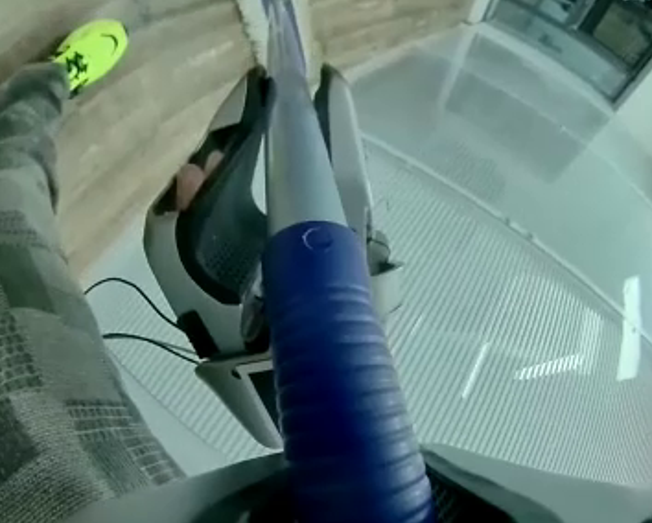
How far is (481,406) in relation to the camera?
0.678 m

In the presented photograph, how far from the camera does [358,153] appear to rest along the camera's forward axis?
162 mm

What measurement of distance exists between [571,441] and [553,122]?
6.627 ft

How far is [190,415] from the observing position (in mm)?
676

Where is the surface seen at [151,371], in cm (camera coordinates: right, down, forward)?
(-52.4, 30.4, 73.1)

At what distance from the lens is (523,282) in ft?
2.915

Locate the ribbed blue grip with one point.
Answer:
(341,385)

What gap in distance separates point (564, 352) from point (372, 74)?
1.756 meters

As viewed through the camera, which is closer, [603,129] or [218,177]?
[218,177]

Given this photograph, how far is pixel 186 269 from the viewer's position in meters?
0.118

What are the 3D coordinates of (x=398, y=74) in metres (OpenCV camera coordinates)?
(0.413, -1.180, 1.576)

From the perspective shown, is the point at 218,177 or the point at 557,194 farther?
the point at 557,194

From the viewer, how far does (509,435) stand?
2.058 ft

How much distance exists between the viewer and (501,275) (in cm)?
90.0

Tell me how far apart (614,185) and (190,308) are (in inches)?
91.68

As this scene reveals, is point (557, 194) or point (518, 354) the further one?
point (557, 194)

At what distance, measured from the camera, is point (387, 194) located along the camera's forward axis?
3.483 feet

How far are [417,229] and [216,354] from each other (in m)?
0.952
